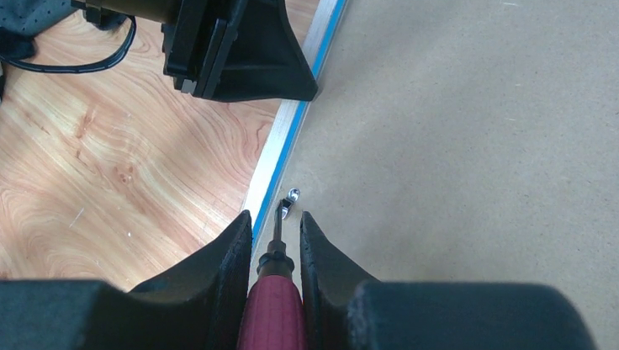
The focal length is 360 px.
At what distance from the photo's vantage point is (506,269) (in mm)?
197

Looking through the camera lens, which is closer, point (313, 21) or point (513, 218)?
point (513, 218)

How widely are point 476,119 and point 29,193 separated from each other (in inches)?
16.38

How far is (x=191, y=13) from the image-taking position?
0.523 feet

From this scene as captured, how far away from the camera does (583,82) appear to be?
208mm

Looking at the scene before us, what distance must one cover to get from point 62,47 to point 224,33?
1.155 ft

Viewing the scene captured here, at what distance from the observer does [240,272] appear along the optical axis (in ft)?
0.361

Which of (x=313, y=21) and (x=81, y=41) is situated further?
(x=81, y=41)

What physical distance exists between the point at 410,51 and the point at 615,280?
170 mm

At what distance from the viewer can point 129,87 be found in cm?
34.3

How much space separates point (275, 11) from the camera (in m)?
0.179

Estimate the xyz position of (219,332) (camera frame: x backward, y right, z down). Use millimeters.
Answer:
(-83, -21, 36)

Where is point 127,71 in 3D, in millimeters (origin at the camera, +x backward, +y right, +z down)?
(-350, -182, -103)

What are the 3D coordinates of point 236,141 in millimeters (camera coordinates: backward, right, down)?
(-282, -57, -26)

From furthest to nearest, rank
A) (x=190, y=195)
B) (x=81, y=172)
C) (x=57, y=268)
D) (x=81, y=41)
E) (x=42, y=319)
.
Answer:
1. (x=81, y=41)
2. (x=81, y=172)
3. (x=57, y=268)
4. (x=190, y=195)
5. (x=42, y=319)

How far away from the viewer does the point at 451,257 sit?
0.207 m

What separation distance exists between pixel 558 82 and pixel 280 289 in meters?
0.205

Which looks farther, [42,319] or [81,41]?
[81,41]

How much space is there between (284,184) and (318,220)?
0.115 ft

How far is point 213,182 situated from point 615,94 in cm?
25.7

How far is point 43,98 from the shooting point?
39.2cm

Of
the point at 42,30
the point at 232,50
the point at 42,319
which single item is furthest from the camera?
the point at 42,30

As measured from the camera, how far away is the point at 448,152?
0.222 metres
